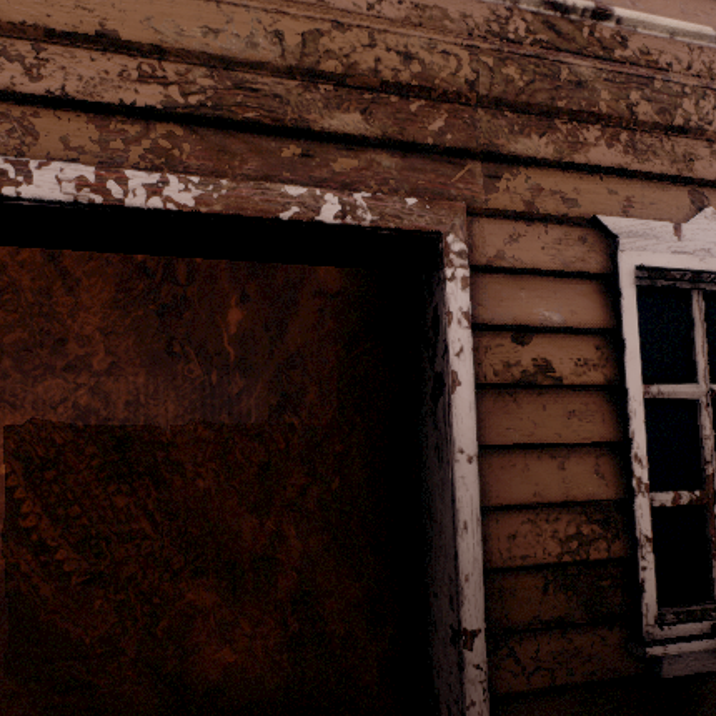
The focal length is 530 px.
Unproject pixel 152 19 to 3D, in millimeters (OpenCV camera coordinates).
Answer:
(-656, -1054, 1834)

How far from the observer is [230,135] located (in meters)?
1.84

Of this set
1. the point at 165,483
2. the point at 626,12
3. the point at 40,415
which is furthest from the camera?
the point at 40,415

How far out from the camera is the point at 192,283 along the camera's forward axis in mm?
7332

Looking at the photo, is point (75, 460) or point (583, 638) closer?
point (583, 638)

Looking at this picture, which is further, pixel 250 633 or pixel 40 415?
pixel 40 415

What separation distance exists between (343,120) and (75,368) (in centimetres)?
1242

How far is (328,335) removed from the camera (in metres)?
4.24

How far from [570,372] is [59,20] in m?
2.02

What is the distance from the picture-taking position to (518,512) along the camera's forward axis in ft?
6.08

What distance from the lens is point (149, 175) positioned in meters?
1.61

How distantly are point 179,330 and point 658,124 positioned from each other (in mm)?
8562

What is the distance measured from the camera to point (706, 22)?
8.28 ft

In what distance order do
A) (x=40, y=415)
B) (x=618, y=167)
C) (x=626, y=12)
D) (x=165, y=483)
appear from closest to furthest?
(x=618, y=167) < (x=626, y=12) < (x=165, y=483) < (x=40, y=415)

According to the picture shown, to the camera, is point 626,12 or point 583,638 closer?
point 583,638

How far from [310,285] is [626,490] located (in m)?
3.57

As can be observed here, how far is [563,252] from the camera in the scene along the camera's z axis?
2103mm

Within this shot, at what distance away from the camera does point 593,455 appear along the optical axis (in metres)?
1.98

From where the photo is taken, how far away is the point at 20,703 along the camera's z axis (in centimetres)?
306

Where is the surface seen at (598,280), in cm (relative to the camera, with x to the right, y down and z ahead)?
(92, -28, 214)

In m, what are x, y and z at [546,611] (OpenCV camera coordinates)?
(0.67, 0.90, 1.79)

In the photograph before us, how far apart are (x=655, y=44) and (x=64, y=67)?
2.27 meters

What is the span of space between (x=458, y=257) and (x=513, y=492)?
830mm
